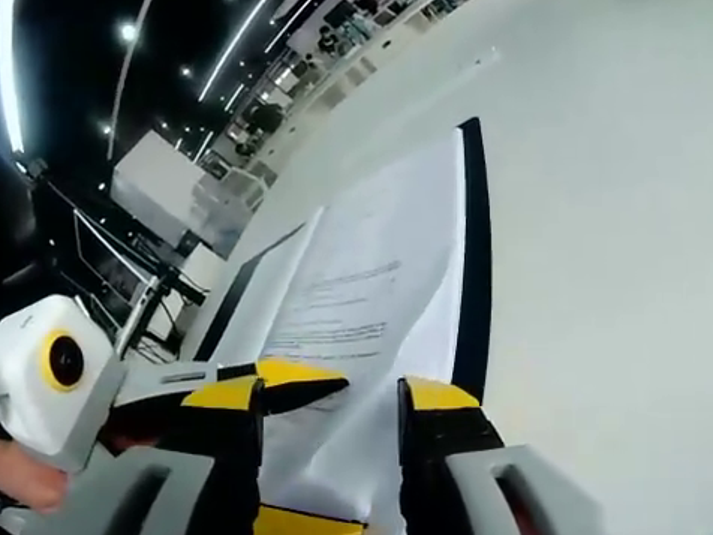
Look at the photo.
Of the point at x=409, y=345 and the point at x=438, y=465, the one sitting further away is the point at x=409, y=345.
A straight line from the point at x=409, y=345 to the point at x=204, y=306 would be sixty-two centimetres long.
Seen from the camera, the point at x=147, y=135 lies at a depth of three hundred ninety-two centimetres.
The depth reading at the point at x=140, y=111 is three hundred thirty-nine centimetres.
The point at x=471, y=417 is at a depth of nine centimetres.
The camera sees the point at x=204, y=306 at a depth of sixty-four centimetres.
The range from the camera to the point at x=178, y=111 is four hundred nine centimetres.
